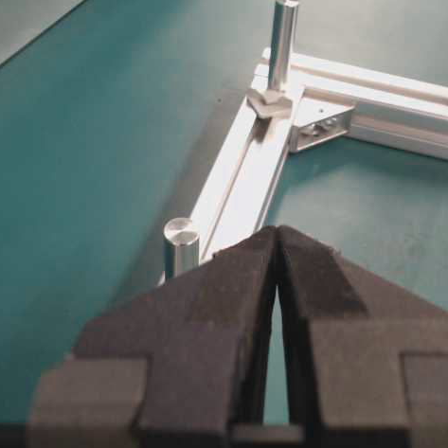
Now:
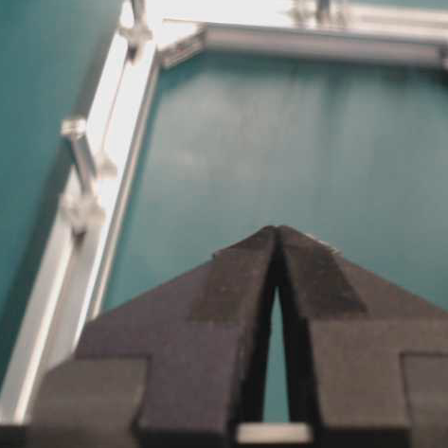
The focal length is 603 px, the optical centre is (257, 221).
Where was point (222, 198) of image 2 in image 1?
hidden
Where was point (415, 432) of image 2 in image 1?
on the gripper
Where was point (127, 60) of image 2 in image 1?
[253, 138]
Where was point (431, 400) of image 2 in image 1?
on the gripper
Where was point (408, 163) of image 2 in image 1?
out of view
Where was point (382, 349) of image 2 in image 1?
on the gripper
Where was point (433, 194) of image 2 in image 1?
out of view
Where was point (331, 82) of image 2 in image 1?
out of view
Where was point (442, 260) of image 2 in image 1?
out of view
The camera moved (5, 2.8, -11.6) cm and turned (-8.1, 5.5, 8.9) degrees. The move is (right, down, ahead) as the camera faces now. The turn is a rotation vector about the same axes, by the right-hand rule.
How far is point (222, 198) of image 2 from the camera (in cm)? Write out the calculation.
Match in image 1: hidden, so can't triangulate
Estimated depth: about 38.5 cm
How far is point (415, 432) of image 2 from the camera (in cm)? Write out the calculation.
Match in image 1: it moves with the camera, so can't triangulate
Estimated depth: about 6.5 cm
